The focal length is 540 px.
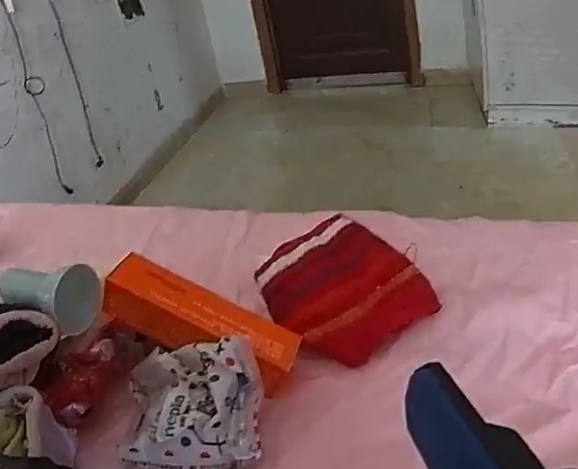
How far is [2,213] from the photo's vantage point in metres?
0.44

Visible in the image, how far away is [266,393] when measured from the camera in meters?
0.23

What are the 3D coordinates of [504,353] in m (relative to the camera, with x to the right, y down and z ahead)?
(0.103, 0.055, 0.234)

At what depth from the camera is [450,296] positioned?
276mm

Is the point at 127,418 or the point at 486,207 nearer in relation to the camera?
the point at 127,418

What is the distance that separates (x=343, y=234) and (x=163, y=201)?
186.8 cm

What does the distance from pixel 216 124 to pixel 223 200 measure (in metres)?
0.83

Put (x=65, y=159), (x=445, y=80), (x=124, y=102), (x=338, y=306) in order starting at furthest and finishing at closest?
(x=445, y=80) > (x=124, y=102) > (x=65, y=159) > (x=338, y=306)

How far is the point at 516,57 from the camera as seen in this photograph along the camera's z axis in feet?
6.93

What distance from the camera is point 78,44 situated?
172.3cm

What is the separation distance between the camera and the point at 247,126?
8.627 feet

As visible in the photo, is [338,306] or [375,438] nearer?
[375,438]

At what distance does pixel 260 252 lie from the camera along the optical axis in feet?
1.11

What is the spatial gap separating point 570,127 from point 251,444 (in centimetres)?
241.6

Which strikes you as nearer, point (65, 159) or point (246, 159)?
point (65, 159)

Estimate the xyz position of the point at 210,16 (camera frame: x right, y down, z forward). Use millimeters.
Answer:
(-407, -1234, 2840)

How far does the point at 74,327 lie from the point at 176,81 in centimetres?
246.6

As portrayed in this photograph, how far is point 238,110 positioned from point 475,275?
2.67 meters

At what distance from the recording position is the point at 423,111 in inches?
98.96

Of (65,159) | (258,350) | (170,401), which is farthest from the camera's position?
(65,159)

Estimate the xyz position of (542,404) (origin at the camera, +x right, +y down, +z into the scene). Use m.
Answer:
(0.112, 0.071, 0.204)

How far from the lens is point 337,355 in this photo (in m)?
0.25

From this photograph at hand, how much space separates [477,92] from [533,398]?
2558 millimetres
